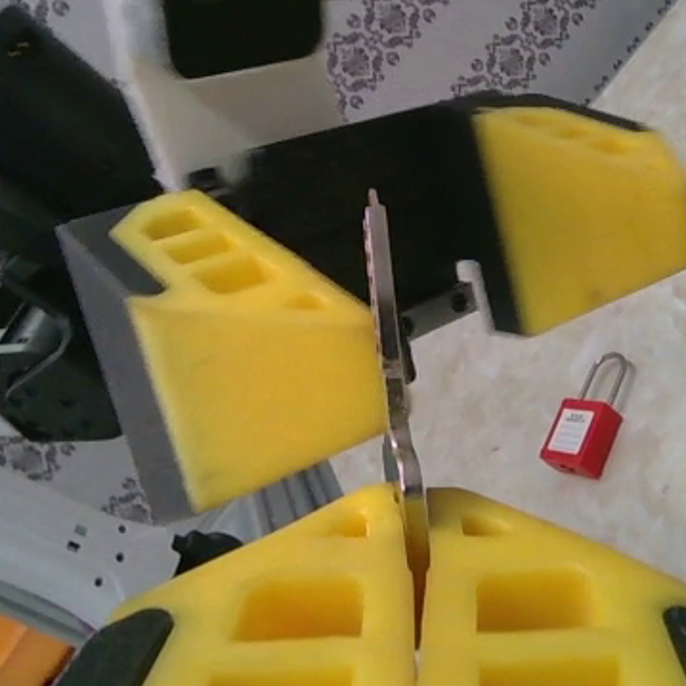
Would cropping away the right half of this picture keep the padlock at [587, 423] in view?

No

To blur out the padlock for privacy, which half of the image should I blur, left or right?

Right

